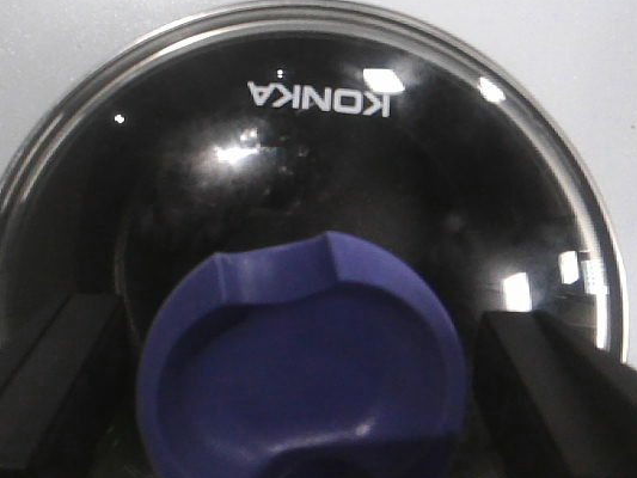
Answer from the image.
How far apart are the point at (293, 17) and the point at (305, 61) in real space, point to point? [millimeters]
11 mm
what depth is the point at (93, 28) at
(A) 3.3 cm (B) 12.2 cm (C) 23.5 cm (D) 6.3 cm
(C) 23.5 cm
